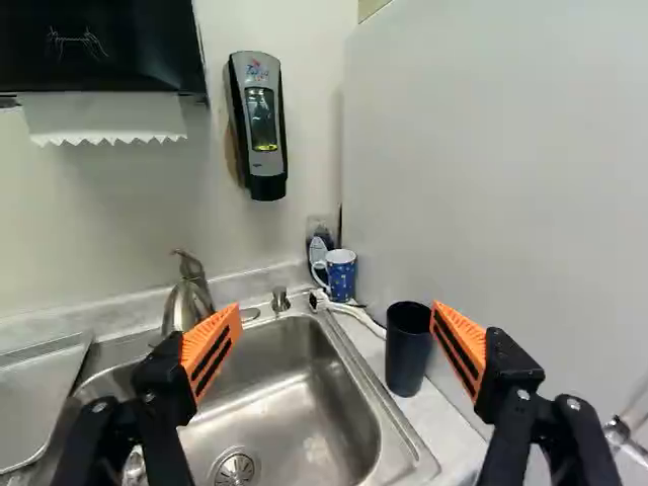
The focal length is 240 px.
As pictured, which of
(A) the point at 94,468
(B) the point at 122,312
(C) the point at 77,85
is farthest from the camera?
(B) the point at 122,312

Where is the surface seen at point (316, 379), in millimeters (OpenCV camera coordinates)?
(-48, 352, 672)

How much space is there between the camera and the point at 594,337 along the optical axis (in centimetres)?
23.8

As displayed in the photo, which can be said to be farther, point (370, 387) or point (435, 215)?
point (370, 387)

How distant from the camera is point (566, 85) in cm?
22.4

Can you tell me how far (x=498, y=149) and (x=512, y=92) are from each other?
0.060m

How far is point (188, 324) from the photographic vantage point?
38.7cm

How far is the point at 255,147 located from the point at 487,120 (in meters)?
0.431

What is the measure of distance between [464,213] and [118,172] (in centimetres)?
68.3

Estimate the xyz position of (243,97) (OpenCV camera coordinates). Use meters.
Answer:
(-0.180, -0.311, 0.479)

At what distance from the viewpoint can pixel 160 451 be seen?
84 millimetres

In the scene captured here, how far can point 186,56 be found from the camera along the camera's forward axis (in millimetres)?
337

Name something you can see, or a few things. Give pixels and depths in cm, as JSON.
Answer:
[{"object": "blue patterned mug", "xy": [341, 273], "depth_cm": 65.8}, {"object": "steel sink", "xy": [293, 425], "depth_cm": 59.7}, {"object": "soap dispenser", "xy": [260, 127], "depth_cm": 51.2}]

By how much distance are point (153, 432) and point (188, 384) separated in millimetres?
28

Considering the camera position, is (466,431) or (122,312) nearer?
(466,431)

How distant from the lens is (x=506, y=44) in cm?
26.3

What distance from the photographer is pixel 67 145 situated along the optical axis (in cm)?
45.8

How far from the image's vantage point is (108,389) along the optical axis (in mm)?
510
